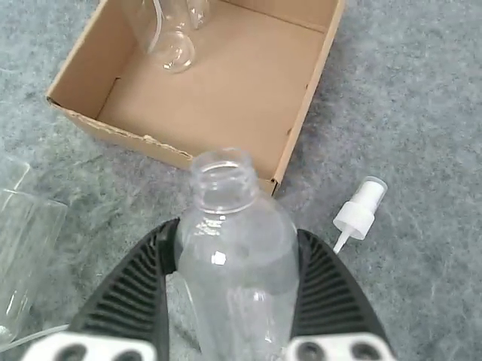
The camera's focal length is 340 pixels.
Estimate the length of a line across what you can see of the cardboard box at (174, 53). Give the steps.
Actual span: about 16.0 cm
Opposite edges: (88, 23), (311, 101)
Apparent span = sqrt((311 - 88)^2 + (101 - 23)^2) = 236 px
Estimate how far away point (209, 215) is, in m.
0.120
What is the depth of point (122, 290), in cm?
9.5
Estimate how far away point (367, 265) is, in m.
0.246
